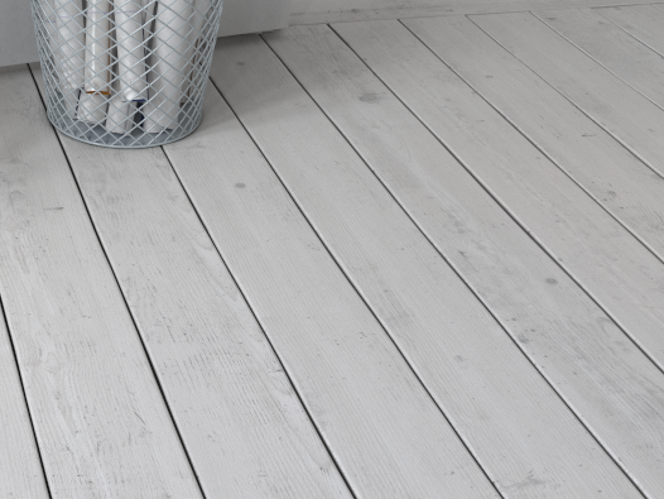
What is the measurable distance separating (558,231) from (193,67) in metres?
0.68

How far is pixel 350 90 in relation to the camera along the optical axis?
2.28m

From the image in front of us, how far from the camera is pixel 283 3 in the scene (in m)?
2.42

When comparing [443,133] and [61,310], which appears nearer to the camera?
[61,310]

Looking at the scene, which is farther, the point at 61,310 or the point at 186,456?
the point at 61,310

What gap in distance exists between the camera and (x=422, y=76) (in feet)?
7.79

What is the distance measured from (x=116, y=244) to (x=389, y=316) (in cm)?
44

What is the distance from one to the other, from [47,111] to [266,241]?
0.56 metres

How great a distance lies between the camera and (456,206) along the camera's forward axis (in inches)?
76.3

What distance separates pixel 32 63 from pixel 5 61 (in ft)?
0.30

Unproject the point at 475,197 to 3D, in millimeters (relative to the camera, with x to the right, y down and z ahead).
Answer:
(245, -89, 1972)

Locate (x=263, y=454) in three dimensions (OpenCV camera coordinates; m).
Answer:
(-0.08, 0.25, 1.37)

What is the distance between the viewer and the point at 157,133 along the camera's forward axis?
2028 mm

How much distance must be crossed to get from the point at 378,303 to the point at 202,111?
655mm

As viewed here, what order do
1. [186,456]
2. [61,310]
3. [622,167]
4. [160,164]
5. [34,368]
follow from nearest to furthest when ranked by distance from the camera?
[186,456] → [34,368] → [61,310] → [160,164] → [622,167]

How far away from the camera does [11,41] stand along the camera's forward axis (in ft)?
6.97

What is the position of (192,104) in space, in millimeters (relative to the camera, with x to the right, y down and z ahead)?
(-251, -261, 2009)

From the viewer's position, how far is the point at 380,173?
6.57 ft

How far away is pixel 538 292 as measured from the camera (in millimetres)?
1745

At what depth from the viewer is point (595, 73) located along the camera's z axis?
2486mm

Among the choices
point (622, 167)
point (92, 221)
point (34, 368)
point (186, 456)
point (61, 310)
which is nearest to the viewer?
point (186, 456)

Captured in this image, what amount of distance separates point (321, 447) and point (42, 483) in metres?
0.35
